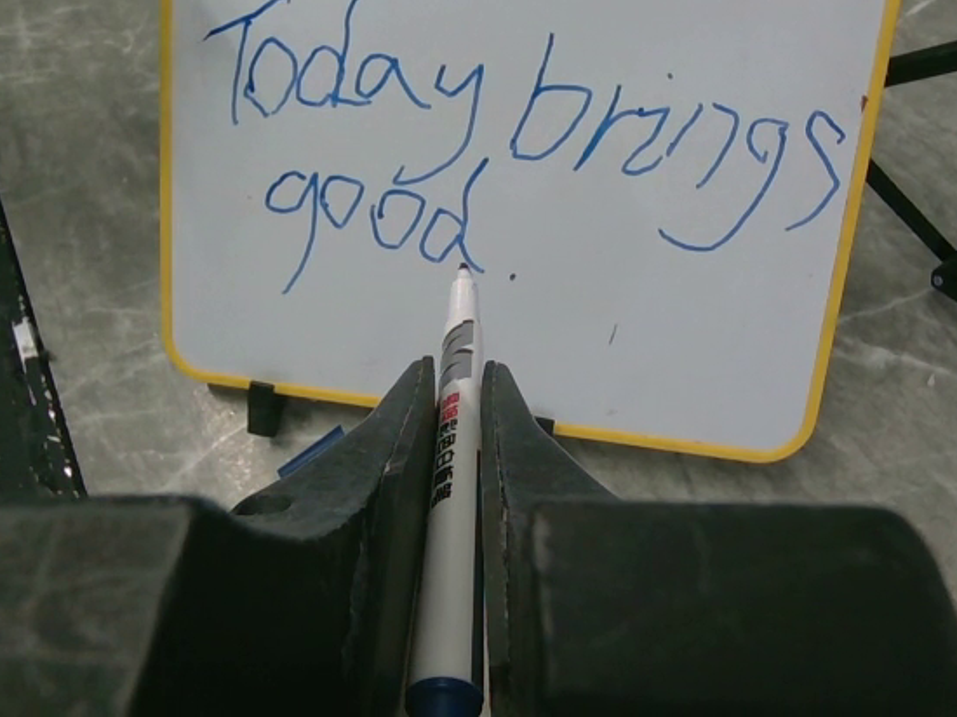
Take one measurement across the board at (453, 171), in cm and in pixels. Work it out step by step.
True size: about 34.9 cm
Opposite edges: (162, 171), (863, 171)
Size in pixels = 863 - 162 = 701 px
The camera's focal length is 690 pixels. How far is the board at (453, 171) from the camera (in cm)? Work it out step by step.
Distance from the camera = focal length * true size / size in pixels = 690 * 34.9 / 701 = 34.4 cm
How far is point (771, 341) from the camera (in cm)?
33.1
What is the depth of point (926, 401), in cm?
38.5
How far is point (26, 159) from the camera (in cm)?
48.3
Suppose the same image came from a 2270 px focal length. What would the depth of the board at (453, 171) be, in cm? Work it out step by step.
Distance from the camera = focal length * true size / size in pixels = 2270 * 34.9 / 701 = 113.0 cm
